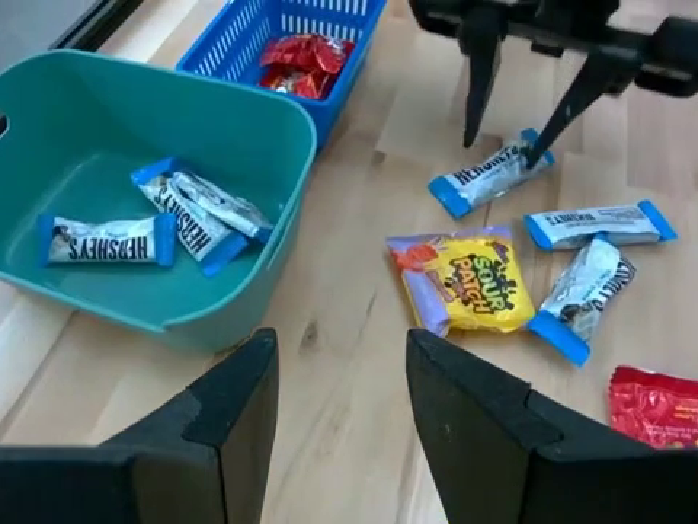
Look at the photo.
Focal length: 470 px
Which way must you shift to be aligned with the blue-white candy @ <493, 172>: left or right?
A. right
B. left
A. right

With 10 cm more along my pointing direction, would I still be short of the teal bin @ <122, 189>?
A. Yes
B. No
A. Yes

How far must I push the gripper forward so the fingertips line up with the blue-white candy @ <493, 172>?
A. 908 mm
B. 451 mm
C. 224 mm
C. 224 mm

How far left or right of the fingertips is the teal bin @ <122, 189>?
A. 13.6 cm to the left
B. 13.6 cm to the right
A. 13.6 cm to the left

